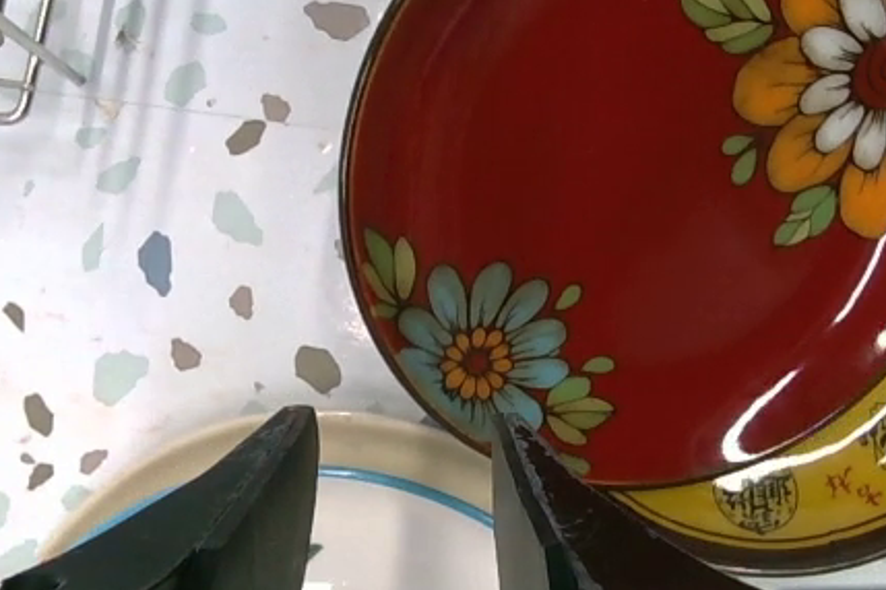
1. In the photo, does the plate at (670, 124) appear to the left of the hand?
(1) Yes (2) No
2
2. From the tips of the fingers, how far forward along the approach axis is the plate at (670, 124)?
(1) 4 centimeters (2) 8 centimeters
2
